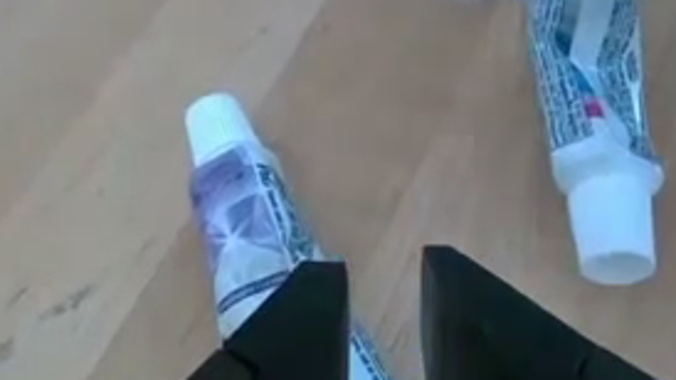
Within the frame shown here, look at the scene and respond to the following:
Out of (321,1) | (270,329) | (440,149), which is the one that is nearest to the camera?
(270,329)

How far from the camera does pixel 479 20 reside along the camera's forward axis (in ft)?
0.748

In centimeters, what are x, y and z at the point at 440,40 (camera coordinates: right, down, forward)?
(2.9, -4.2, 22.6)

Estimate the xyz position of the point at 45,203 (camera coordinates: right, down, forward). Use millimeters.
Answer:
(-79, 4, 213)

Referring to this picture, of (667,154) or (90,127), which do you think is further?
(90,127)

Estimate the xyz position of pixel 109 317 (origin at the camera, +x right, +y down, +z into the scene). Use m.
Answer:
(-0.056, 0.031, 0.195)

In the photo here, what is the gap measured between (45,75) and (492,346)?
194 mm

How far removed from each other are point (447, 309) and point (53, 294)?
137 mm

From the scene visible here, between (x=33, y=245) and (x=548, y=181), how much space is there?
0.133m

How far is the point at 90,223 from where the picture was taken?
20.8cm

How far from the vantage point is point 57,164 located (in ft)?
0.716

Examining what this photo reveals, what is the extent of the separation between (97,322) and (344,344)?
0.126 meters

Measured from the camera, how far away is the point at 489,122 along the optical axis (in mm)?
211

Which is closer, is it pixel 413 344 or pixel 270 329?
pixel 270 329

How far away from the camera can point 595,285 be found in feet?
0.615

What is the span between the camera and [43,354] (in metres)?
0.192

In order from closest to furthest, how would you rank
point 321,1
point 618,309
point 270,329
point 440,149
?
point 270,329 < point 618,309 < point 440,149 < point 321,1

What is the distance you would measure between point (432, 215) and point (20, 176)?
0.113m

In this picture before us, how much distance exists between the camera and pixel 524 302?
0.089 m

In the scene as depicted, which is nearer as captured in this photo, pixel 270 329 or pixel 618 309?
pixel 270 329

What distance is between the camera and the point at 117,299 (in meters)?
0.197

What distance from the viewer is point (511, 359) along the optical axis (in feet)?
0.245

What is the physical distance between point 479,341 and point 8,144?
18.1 centimetres
